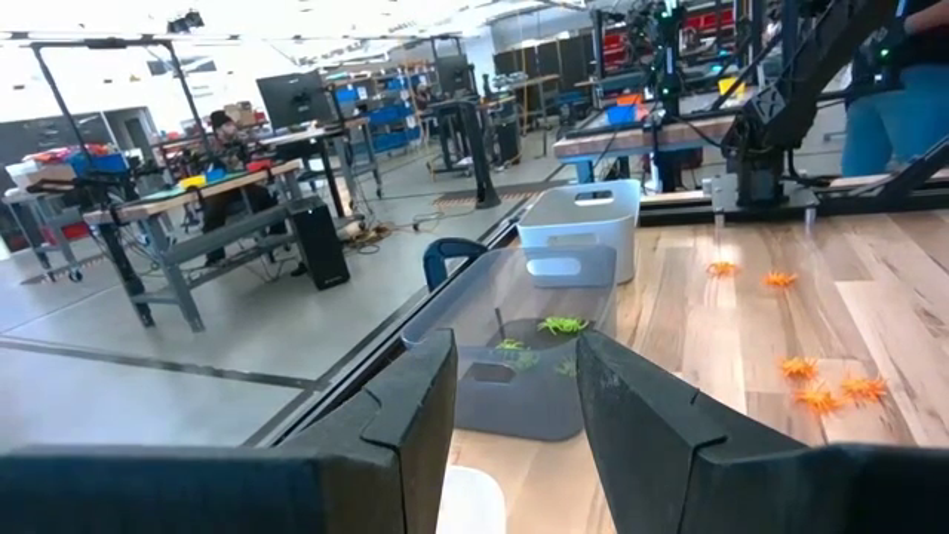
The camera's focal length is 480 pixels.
Check the distance from my fingertips to the white bin at (579,227). Use inches. Leave out the unit.
=> 17.6
Tell the distance of the fingers tips to the green spider at (558,324). Use inches. Leave out the unit.
=> 15.2
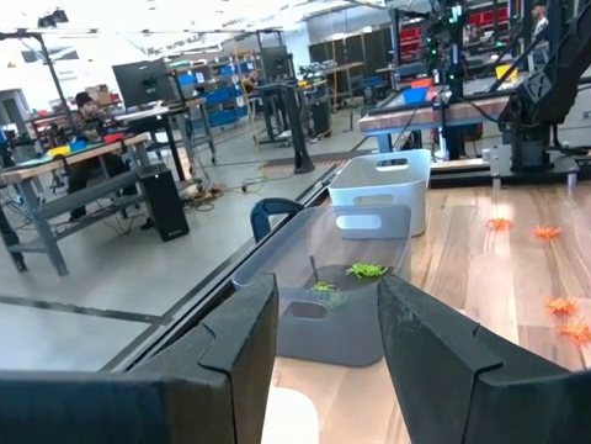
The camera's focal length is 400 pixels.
Check the distance from my fingertips to the green spider at (365,270). Use inches. Leave out the unit.
=> 15.1
